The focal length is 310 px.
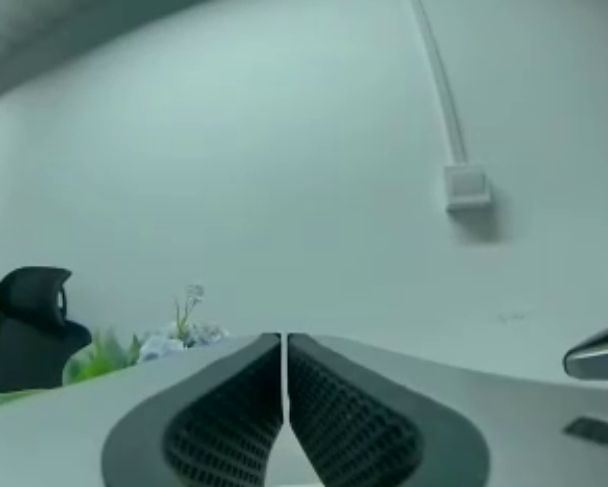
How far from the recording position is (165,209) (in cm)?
81.5

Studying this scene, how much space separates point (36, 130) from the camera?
1085mm

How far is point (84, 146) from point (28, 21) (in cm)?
126.6

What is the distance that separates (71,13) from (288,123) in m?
1.648

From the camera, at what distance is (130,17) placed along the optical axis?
1035mm

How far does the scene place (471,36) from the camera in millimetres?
659

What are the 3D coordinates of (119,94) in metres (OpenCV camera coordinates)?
(-0.680, -0.531, 0.952)

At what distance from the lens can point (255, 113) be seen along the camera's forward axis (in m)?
0.787

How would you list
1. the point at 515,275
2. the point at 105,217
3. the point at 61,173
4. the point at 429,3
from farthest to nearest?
the point at 61,173
the point at 105,217
the point at 429,3
the point at 515,275

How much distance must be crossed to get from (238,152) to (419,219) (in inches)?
18.69

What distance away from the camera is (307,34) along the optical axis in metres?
0.784

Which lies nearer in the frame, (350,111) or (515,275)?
(515,275)

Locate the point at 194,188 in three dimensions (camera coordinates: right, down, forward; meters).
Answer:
(-0.293, -0.143, 0.801)

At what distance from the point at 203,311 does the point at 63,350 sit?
1.314ft

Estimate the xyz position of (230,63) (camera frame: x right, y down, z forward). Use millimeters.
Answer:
(-224, -548, 839)

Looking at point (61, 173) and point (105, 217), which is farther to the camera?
point (61, 173)

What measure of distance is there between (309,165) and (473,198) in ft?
1.210

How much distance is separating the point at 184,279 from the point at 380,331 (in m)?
0.479

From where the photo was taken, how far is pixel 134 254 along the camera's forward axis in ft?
2.697

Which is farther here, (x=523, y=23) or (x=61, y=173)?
(x=61, y=173)

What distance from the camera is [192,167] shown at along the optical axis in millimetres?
812

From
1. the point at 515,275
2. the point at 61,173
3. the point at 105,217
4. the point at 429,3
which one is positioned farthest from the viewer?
the point at 61,173

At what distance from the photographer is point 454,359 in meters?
0.596
